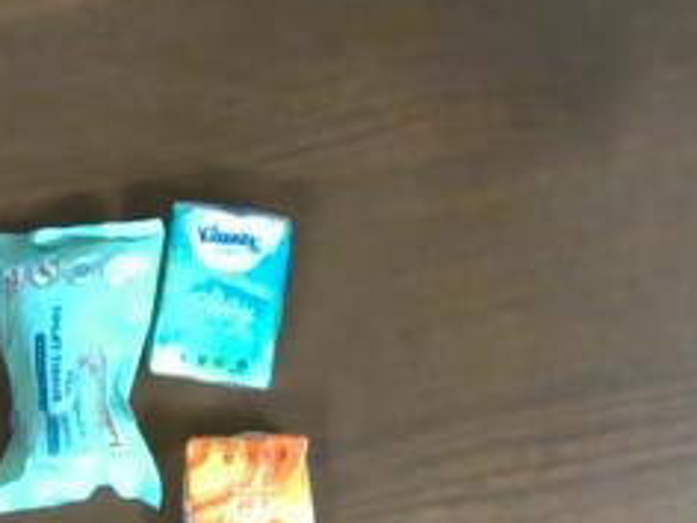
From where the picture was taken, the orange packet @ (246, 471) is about 40.7 centimeters away.
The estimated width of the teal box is 5.0 centimeters.
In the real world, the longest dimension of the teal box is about 7.4 centimeters.
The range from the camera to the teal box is 41.2 centimeters.
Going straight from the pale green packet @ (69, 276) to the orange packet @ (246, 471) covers 11.0 centimeters.
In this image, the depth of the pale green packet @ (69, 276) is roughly 39.5 centimeters.
